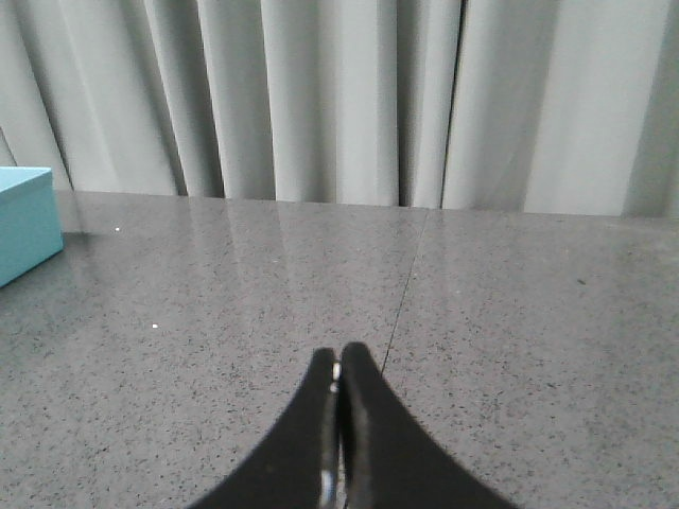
Depth check: which is nearer the camera, the surface at (648, 94) or the surface at (138, 165)?

The surface at (648, 94).

From the surface at (291, 293), how far is the surface at (552, 182)? Roughly is fine.

Roughly 40 cm.

What's the camera depth reading for the surface at (291, 293)? Roughly is fine.

Roughly 52 cm.

If you measured straight from the surface at (529, 279) to the surface at (138, 165) with a ruler, what would you get? Roughly is fine.

Roughly 60 cm.

How much distance lies between the surface at (131, 200) and the surface at (432, 492), point to point? Roughly is fine.

Roughly 80 cm.

Next: the surface at (131, 200) or the surface at (529, 279), which is closer to the camera?

The surface at (529, 279).

Checking: how far is the surface at (552, 182) from my camera right now? Roughly is fine.

Roughly 70 cm.

So how far away from us is the surface at (432, 492) in this picture? Roughly is fine.

Roughly 6 cm.

